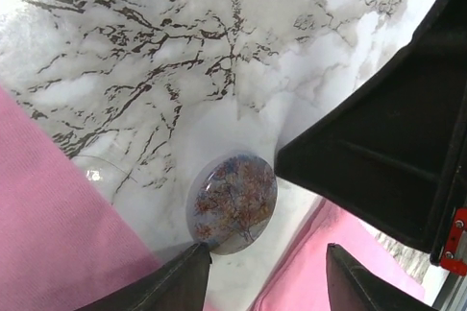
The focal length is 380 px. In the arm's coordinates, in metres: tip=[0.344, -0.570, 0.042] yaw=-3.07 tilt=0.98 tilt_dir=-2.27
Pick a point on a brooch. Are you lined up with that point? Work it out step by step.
Brooch: at (232, 203)
Going straight down, the gripper lands at: (236, 241)
Gap right in the image ≈ -0.003 m
Gap up in the image ≈ 0.018 m
Image right, in the arm's axes = (cos(yaw), sin(yaw)) = (cos(-3.07), sin(-3.07)) = (-0.997, -0.072)
Image up, in the arm's axes = (-sin(yaw), cos(yaw)) = (0.072, -0.997)
Move = gap right · image right + gap up · image up = -0.003 · (-0.997, -0.072) + 0.018 · (0.072, -0.997) = (0.004, -0.018) m
Target = tip + move = (0.344, -0.570) + (0.004, -0.018) = (0.348, -0.588) m
Distance to move = √(0.004² + (-0.018)²) = 0.018 m
Lined up (within 0.02 m)? 0.018 < 0.02, so yes
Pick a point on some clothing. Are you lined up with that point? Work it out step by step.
Clothing: at (28, 219)
Going straight down, the gripper lands at: (236, 241)
Gap right in the image ≈ -0.073 m
Gap up in the image ≈ 0.025 m
Image right, in the arm's axes = (cos(yaw), sin(yaw)) = (cos(-3.07), sin(-3.07)) = (-0.997, -0.072)
Image up, in the arm's axes = (-sin(yaw), cos(yaw)) = (0.072, -0.997)
Move = gap right · image right + gap up · image up = -0.073 · (-0.997, -0.072) + 0.025 · (0.072, -0.997) = (0.075, -0.020) m
Target = tip + move = (0.344, -0.570) + (0.075, -0.020) = (0.419, -0.590) m
Distance to move = √(0.075² + (-0.020)²) = 0.078 m
Lined up (within 0.02 m)? 0.078 ≥ 0.02, so no
